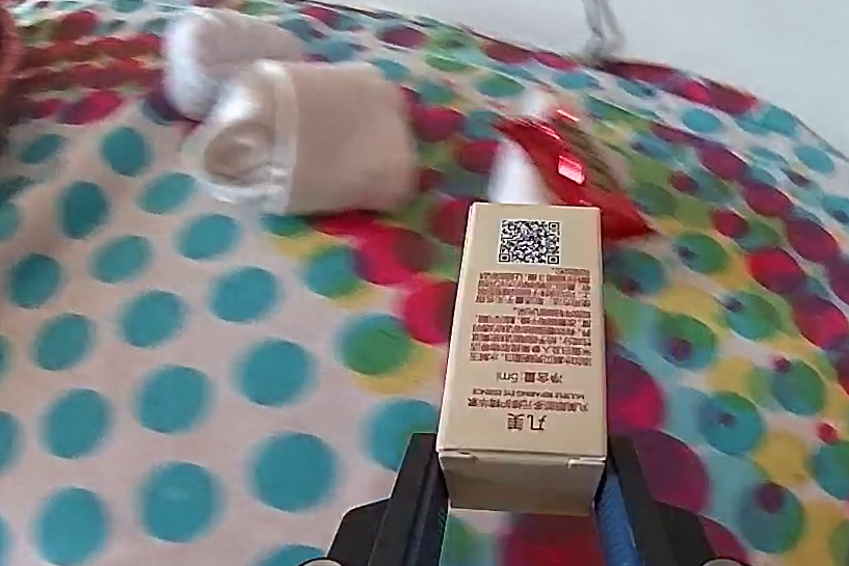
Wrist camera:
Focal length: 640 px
The estimated width of the small beige carton is 0.028 m.
The depth at the polka-dot cloth is 0.169 m.
